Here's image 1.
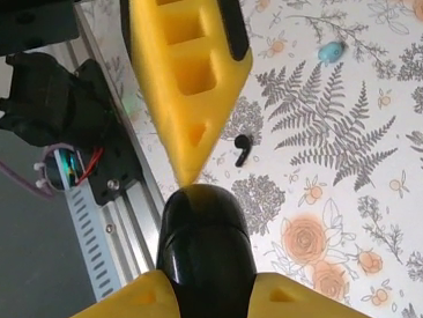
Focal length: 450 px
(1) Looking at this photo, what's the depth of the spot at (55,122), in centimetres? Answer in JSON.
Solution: {"result_cm": 47.1}
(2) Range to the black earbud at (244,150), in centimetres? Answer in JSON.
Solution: {"result_cm": 45.1}
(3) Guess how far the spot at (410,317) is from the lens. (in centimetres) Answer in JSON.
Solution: {"result_cm": 34.9}
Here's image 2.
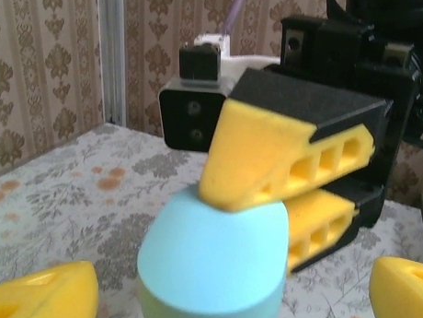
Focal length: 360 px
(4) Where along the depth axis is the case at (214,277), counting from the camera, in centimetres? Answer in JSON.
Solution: {"result_cm": 8.8}
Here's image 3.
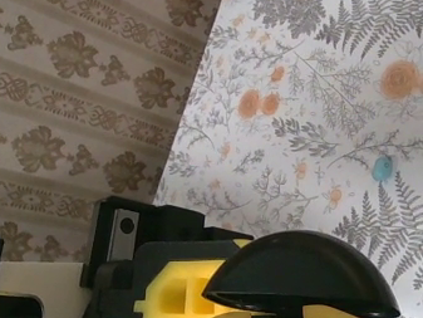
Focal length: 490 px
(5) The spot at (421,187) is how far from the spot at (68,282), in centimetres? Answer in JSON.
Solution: {"result_cm": 32.6}
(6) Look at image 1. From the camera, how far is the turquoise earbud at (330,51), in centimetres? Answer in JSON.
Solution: {"result_cm": 41.1}
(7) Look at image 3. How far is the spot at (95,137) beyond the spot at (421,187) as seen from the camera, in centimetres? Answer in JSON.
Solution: {"result_cm": 34.8}
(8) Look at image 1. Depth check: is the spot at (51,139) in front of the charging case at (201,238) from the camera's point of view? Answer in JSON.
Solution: {"result": false}
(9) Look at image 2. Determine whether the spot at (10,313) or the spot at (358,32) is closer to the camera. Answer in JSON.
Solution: {"result": "spot at (10,313)"}
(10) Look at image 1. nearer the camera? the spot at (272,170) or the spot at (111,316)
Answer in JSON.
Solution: {"result": "spot at (111,316)"}
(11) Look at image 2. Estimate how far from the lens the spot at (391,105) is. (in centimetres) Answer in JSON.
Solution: {"result_cm": 13.3}
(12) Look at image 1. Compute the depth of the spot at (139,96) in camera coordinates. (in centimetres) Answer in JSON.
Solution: {"result_cm": 55.0}
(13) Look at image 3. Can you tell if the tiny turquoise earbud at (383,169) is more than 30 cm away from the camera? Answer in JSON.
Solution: {"result": true}
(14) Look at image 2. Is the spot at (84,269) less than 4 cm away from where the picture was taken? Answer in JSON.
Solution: {"result": false}
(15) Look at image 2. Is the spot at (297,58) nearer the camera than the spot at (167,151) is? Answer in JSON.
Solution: {"result": true}
